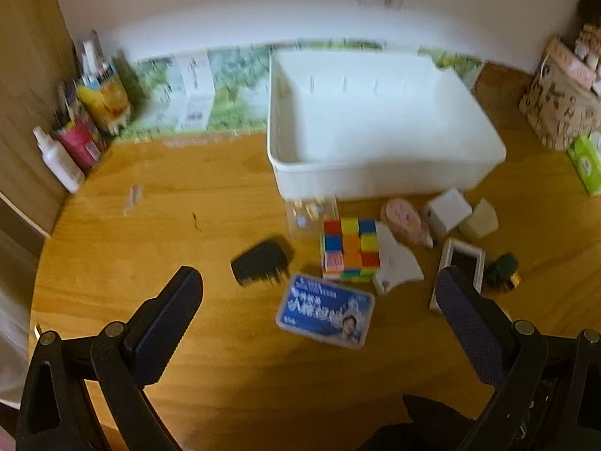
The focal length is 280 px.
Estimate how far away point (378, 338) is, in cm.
26.8
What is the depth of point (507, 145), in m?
0.45
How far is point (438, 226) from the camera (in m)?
0.33
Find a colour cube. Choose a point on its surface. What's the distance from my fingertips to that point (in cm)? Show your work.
Where the fingertips would meet: at (315, 261), depth ≈ 13.1 cm
Colour cube: at (350, 244), depth ≈ 27.3 cm
Forward = object depth − fingertip depth = 27.3 − 13.1 = 14.2 cm
Right of the fingertips ≈ 3.4 cm
Down from the fingertips ≈ 2.1 cm
Total distance = √(forward² + right² + down²) = √(14.2² + 3.4² + 2.1²) = 14.8 cm
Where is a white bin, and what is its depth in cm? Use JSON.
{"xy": [360, 125], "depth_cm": 44.3}
